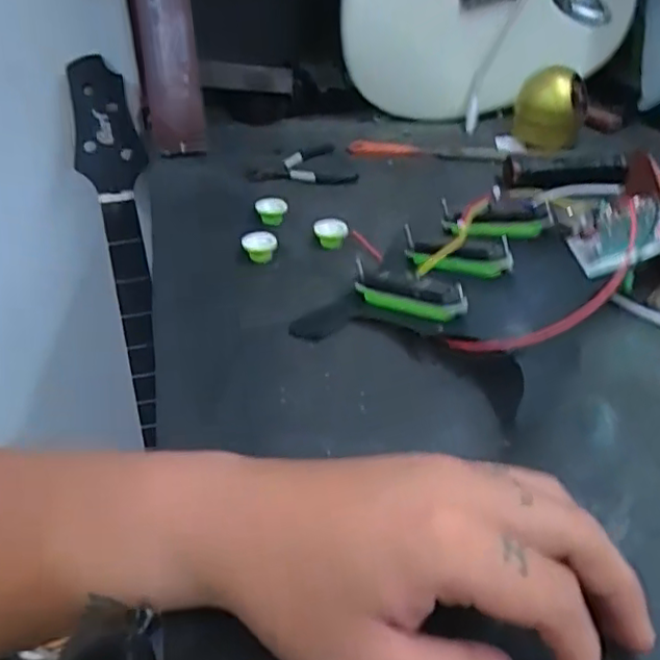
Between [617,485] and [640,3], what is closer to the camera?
[617,485]

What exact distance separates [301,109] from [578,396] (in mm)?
510

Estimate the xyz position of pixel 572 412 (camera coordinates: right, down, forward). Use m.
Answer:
(0.130, 0.045, 0.361)

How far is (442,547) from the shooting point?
22.1 cm

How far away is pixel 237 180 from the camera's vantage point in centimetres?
64.4

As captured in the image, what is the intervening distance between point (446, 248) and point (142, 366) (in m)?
0.490

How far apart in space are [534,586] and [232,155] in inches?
22.24

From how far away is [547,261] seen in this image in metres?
0.464

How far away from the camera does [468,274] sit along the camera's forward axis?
1.486ft

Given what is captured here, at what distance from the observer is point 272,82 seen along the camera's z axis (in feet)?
2.486

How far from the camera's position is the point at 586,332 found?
0.423 meters

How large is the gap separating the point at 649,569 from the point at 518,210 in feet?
0.919

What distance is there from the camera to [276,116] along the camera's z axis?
764 millimetres

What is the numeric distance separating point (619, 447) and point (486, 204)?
8.41 inches

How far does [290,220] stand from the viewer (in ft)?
1.844

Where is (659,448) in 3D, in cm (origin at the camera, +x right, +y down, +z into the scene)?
(17.1, 6.1, 34.9)

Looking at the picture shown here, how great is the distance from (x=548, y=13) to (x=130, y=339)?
1.980ft

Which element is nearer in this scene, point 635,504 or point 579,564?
point 579,564

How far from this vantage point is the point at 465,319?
40.6 cm

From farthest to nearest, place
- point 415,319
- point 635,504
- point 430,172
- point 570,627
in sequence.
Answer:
1. point 430,172
2. point 415,319
3. point 635,504
4. point 570,627

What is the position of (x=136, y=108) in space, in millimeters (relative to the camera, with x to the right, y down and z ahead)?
(-218, -249, 757)

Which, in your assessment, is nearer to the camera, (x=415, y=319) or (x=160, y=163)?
(x=415, y=319)

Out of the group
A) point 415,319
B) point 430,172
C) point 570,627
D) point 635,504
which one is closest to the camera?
point 570,627
